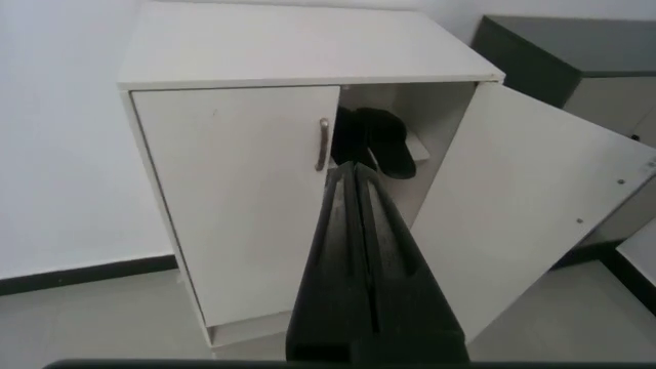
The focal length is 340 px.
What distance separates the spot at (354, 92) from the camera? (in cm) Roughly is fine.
85 centimeters, roughly.
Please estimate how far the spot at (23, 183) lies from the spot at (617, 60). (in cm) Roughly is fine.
Looks like 135 centimeters.
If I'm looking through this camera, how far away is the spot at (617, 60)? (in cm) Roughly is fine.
Close to 68 centimeters.
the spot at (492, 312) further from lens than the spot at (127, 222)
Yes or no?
no
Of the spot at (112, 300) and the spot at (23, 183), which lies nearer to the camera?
The spot at (23, 183) is nearer.
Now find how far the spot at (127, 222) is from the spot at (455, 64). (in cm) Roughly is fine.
Approximately 95 centimeters.
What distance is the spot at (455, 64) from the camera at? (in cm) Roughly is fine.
Around 55 centimeters.
